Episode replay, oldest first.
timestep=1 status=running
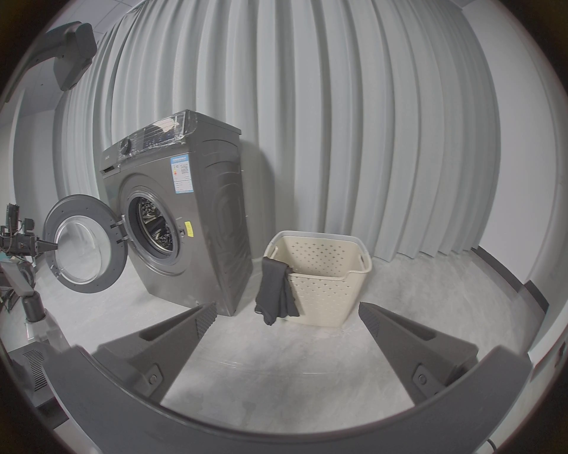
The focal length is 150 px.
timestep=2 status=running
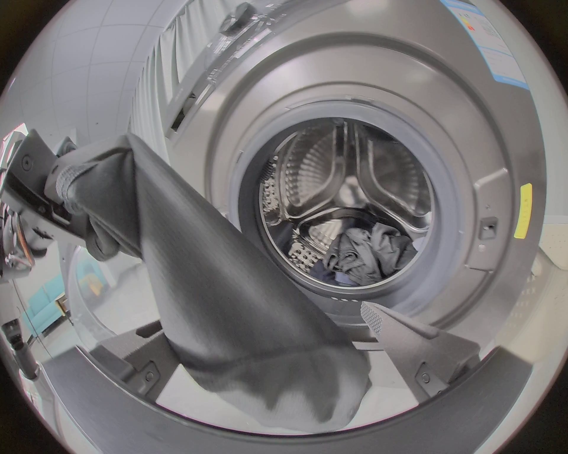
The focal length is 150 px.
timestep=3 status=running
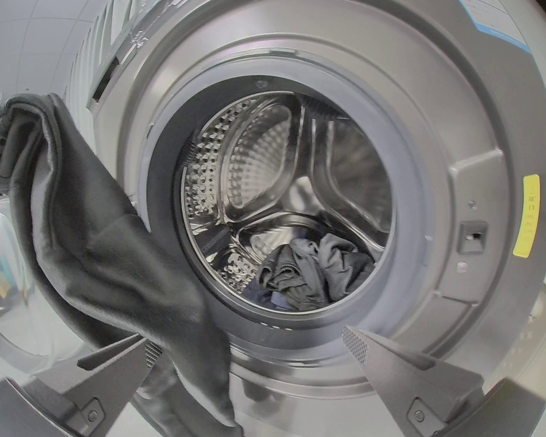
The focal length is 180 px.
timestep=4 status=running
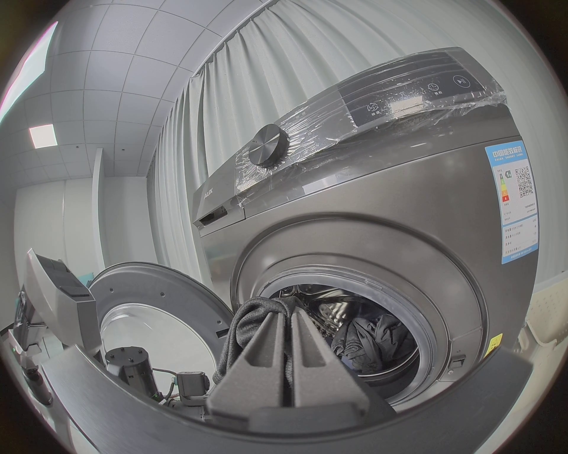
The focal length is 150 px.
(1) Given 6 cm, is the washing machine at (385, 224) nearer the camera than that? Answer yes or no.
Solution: No
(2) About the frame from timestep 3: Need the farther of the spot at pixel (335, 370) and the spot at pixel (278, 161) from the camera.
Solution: The spot at pixel (278, 161)
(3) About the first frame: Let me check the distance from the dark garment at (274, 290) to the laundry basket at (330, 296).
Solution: 20.7 cm
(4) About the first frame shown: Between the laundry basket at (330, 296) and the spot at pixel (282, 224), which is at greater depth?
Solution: The spot at pixel (282, 224)
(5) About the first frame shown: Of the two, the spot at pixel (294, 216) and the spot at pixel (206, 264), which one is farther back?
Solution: The spot at pixel (294, 216)
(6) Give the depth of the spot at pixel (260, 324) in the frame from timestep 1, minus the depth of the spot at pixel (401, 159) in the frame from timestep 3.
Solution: 53.8 cm
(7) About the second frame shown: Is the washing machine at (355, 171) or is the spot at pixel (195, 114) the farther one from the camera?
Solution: The washing machine at (355, 171)
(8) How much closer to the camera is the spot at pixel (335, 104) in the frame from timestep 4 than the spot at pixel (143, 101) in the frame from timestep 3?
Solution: 3.5 cm
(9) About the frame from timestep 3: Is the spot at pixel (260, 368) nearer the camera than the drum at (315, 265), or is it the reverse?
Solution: The spot at pixel (260, 368)
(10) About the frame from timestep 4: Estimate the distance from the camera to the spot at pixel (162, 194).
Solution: 164.1 cm
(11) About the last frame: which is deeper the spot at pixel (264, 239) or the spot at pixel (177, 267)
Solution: The spot at pixel (177, 267)
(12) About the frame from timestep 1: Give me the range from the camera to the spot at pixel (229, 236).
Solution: 64.0 cm
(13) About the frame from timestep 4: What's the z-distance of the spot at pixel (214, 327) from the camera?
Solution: 27.0 cm
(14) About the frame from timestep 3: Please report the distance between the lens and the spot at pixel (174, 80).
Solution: 15.5 cm
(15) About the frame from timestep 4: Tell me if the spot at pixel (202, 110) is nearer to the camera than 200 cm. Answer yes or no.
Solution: Yes
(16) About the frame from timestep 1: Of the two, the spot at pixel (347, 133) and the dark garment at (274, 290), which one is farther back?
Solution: The spot at pixel (347, 133)
